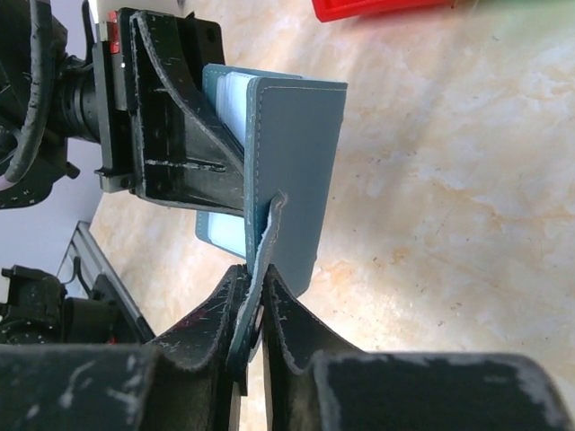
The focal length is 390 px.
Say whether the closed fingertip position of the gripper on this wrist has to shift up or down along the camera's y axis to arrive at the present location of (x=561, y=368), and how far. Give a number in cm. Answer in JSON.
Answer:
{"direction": "down", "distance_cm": 5.1}

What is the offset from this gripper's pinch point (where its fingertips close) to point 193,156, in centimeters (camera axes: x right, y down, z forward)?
(-3.8, -5.3, 5.8)

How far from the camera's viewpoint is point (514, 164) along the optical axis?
22.9cm

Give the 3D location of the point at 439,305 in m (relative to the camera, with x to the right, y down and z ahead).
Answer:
(0.090, 0.054, 0.236)

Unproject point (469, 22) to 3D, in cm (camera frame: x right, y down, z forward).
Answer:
(12.5, -13.2, 27.3)

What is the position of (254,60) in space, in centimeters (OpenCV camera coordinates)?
(-3.9, -18.0, 44.9)

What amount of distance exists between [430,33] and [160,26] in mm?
200

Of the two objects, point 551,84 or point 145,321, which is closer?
point 551,84

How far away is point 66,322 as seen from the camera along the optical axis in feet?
1.493

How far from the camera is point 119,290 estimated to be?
1.745 feet

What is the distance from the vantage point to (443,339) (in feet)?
0.755

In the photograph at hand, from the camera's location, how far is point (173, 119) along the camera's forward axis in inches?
8.24

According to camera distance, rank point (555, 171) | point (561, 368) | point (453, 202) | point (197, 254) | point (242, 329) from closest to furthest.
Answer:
point (242, 329) < point (561, 368) < point (555, 171) < point (453, 202) < point (197, 254)

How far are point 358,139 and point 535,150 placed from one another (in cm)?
12.3

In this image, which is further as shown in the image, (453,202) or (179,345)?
(453,202)

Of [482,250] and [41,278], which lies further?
[41,278]

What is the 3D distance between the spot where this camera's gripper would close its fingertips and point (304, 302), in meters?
0.168

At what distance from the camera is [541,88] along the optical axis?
0.231 metres

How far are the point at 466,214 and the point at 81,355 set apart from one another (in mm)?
243

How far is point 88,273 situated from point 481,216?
61.3 centimetres

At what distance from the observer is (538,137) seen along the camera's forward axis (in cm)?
22.5

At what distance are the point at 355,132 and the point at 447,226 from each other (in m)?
0.112

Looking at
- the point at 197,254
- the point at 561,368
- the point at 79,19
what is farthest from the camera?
the point at 79,19

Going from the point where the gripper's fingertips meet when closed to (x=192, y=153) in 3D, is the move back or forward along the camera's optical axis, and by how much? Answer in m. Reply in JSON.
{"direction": "forward", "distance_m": 0.057}

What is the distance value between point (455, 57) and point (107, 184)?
243mm

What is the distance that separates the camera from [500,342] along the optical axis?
0.210m

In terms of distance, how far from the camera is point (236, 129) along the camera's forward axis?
0.187 metres
